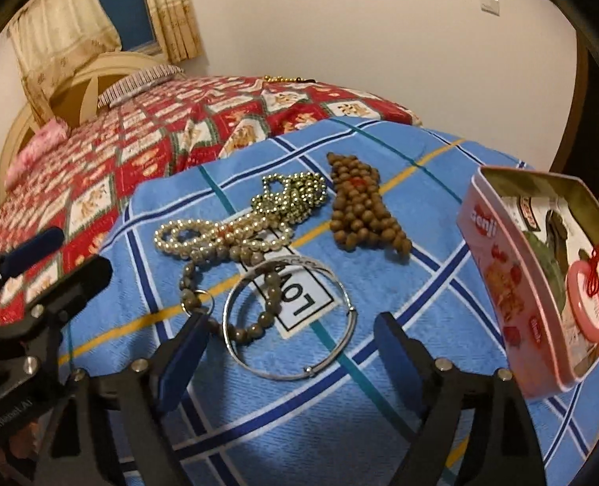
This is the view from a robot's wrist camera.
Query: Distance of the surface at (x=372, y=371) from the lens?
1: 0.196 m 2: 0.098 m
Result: 2
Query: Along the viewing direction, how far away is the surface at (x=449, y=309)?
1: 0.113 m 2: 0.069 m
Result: 1
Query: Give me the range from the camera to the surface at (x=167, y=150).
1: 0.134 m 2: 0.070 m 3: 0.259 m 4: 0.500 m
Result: 3
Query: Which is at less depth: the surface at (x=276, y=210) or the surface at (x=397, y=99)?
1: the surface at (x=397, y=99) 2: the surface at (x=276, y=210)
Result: 2
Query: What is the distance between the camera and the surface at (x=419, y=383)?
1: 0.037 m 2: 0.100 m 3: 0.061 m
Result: 3
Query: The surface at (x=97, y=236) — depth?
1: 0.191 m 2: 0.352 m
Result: 1
